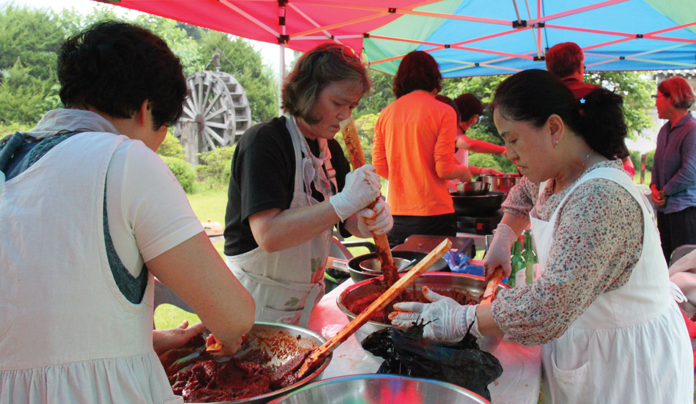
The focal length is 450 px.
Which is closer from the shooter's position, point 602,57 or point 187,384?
point 187,384

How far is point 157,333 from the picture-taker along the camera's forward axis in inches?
55.3

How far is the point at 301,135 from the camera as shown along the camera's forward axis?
6.81ft

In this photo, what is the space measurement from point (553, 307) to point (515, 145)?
0.58m

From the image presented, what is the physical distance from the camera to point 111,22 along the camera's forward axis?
1.09m

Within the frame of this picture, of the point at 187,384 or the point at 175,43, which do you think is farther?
the point at 175,43

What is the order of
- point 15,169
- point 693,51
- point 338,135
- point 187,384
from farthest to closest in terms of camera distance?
1. point 338,135
2. point 693,51
3. point 187,384
4. point 15,169

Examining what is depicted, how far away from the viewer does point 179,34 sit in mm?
15453

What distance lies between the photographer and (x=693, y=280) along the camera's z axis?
2.47 metres

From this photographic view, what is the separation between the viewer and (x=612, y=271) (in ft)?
4.43

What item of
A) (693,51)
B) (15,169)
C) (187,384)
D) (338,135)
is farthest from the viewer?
(338,135)

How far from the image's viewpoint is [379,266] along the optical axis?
7.27 ft

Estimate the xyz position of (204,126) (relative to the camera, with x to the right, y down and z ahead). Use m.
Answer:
(-4.49, -2.37, 14.21)

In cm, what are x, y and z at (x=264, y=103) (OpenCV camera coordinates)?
(-316, -372, 1709)

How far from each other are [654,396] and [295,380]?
1152mm

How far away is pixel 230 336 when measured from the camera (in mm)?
1104

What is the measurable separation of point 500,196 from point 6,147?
346 cm

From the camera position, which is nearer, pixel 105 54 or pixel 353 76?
pixel 105 54

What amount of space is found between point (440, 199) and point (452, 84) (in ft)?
42.8

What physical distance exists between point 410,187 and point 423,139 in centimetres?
40

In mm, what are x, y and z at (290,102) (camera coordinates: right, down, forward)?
(-261, -457, 2080)

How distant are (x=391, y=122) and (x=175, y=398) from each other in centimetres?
293

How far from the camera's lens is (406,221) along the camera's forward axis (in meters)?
3.73
